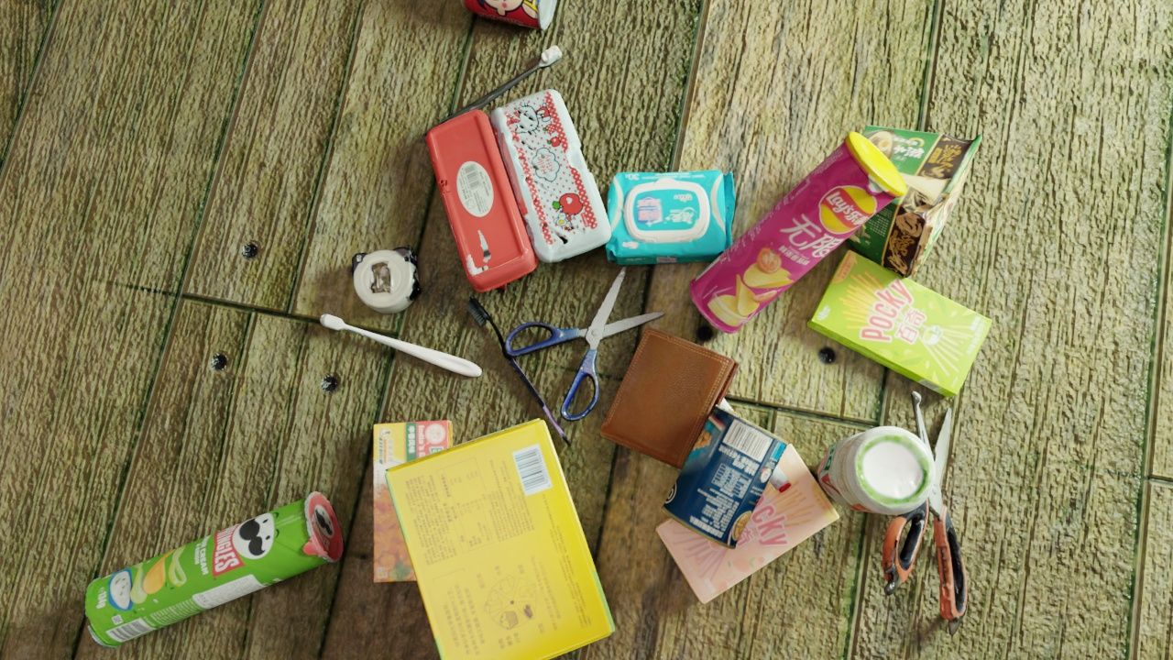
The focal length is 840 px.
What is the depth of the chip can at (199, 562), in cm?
82.1
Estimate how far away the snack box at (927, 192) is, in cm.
81.9
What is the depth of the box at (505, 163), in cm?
87.0
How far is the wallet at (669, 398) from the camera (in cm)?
82.8
